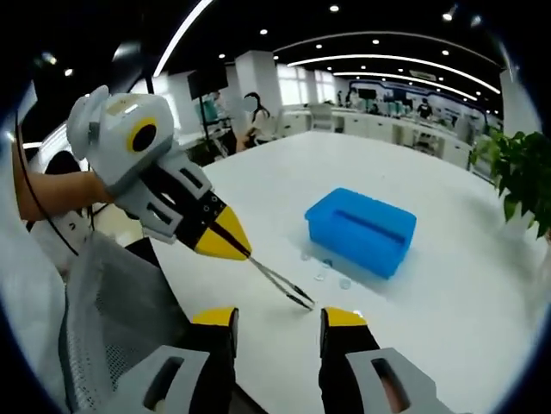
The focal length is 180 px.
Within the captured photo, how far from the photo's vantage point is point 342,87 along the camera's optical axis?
424.3 cm

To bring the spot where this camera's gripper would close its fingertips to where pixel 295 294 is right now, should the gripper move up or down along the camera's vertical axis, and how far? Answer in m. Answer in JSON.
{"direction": "down", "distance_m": 0.035}

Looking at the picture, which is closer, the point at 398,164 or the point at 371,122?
the point at 398,164

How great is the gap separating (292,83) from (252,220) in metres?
5.59

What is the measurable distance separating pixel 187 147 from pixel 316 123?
6.891ft

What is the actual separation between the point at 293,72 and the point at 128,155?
589.3 centimetres

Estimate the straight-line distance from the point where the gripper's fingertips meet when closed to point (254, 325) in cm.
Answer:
10.6

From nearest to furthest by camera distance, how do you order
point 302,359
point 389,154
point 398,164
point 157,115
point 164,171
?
point 157,115 → point 164,171 → point 302,359 → point 398,164 → point 389,154

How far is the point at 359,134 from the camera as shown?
90.95 inches

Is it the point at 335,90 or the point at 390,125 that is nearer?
the point at 390,125

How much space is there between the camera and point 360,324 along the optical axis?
0.07 meters

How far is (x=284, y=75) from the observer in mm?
3983

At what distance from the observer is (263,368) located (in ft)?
0.50

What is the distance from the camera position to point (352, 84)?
154.74 inches

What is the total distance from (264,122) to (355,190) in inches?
80.30

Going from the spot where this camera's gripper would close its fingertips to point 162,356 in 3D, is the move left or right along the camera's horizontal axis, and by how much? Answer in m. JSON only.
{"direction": "left", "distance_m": 0.047}

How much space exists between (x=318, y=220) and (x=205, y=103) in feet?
6.25

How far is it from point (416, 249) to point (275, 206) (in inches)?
12.18

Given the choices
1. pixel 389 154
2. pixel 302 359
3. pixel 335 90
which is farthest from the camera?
pixel 335 90

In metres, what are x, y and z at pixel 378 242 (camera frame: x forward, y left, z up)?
(0.279, -0.174, -0.036)

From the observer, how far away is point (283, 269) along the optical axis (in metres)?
0.27

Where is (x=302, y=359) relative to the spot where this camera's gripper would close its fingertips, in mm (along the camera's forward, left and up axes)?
(34, -24, -90)

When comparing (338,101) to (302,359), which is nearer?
(302,359)

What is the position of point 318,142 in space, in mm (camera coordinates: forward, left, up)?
(859, -209, 406)

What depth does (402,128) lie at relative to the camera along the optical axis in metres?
2.27

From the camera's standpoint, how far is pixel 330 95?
4.54 meters

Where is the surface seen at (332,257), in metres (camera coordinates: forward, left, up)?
(0.275, -0.087, -0.056)
